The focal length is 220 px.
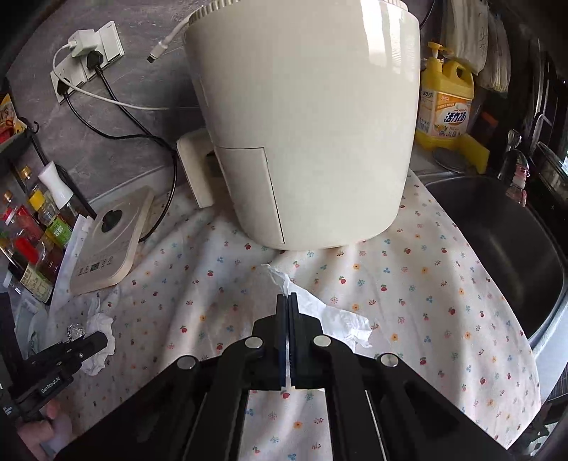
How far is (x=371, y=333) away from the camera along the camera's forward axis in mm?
181

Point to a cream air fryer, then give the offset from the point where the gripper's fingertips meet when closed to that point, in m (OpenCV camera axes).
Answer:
(305, 124), offset (0.014, -0.118, 0.004)

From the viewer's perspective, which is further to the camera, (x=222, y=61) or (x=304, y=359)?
(x=222, y=61)

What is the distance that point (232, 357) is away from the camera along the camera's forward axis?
0.068 meters

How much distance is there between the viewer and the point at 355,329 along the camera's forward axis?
175 mm

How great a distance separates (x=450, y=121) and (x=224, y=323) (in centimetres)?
53.6

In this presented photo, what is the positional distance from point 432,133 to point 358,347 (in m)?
0.430

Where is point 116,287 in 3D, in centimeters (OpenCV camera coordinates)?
(-24.2, 6.5, 24.4)

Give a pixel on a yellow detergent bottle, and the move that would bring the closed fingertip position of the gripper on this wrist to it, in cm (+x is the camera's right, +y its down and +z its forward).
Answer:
(444, 103), offset (31.4, -31.2, 14.3)

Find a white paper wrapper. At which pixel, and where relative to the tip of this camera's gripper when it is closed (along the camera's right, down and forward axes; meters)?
(330, 315), offset (0.038, 0.025, 0.045)

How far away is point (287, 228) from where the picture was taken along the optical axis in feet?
0.701

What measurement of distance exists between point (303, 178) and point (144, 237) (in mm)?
279

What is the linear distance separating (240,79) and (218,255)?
19.9cm

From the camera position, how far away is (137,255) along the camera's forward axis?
0.286m

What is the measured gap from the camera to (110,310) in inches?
9.04

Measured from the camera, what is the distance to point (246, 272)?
9.60 inches

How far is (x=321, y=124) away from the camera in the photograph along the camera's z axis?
13.3 centimetres

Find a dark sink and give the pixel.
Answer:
[497, 248]

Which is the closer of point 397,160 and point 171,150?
point 397,160

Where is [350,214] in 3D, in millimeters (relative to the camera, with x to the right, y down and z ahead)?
(65, -28, 204)

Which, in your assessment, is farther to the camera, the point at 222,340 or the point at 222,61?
the point at 222,340
